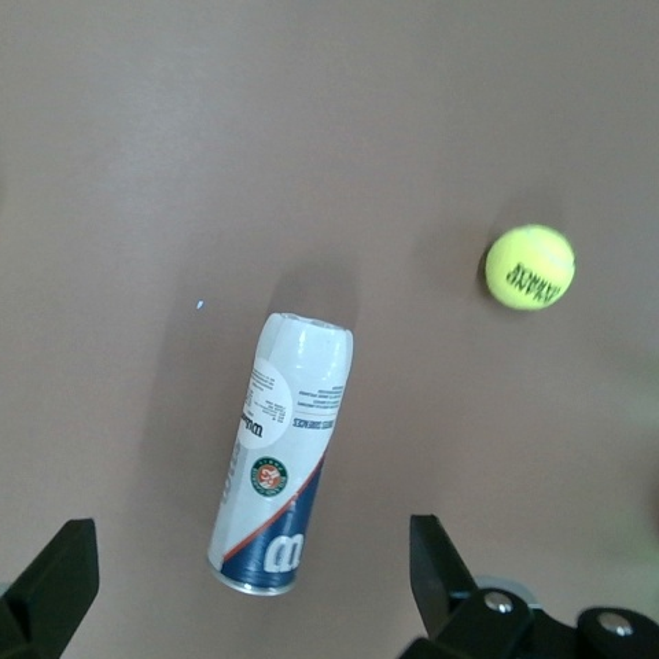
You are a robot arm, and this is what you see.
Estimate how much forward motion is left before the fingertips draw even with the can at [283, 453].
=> 0.227 m.
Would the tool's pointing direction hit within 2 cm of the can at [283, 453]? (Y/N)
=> N.
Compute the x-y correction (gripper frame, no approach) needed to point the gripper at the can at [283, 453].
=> 0.009 m right, then 0.058 m down.
